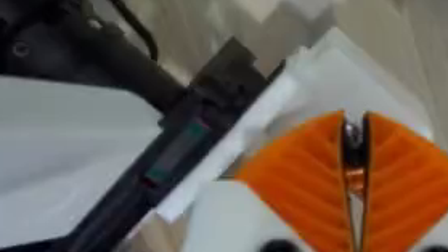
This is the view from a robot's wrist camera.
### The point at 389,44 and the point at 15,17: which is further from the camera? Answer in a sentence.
Of the point at 389,44 and the point at 15,17, the camera is farther from the point at 389,44.

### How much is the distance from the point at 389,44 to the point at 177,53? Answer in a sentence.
The point at 389,44 and the point at 177,53 sit about 5.5 inches from each other.

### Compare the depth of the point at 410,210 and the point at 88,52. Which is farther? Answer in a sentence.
Out of the point at 410,210 and the point at 88,52, the one further from the camera is the point at 88,52.

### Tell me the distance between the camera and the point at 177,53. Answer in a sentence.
Measured from the camera, the point at 177,53 is 15.9 inches away.

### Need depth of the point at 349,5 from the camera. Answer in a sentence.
From where the picture was taken, the point at 349,5 is about 14.4 inches away.

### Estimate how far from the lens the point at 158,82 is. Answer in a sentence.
Along the camera's viewing axis, the point at 158,82 is 8.8 inches out.

